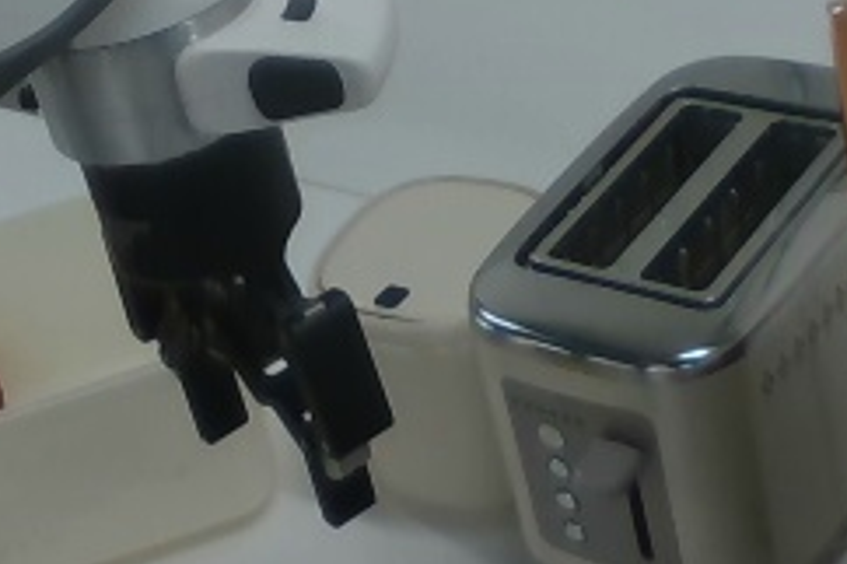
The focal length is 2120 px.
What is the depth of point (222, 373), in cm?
87.6
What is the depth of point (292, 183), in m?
0.782
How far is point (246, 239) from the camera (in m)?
0.765
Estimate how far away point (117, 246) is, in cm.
77.5
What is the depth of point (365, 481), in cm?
80.4
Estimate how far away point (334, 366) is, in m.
0.765
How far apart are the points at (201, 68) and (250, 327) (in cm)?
11.2
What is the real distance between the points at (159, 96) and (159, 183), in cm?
3.8
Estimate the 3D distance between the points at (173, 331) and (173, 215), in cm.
9.0
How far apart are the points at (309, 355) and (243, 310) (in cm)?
3.9
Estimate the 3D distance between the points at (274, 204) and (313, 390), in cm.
6.8
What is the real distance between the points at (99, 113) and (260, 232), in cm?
7.7
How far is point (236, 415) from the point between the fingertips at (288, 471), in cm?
4.5
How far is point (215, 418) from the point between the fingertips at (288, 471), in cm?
4.5
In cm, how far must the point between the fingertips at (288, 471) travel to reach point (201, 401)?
4.9
